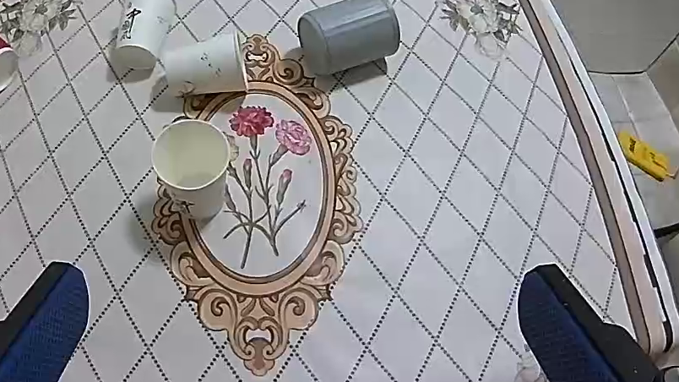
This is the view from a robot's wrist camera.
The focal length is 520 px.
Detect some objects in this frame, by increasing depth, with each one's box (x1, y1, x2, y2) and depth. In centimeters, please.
- white paper cup: [152, 119, 231, 220], 47.9 cm
- white paper cup: [161, 30, 247, 97], 57.2 cm

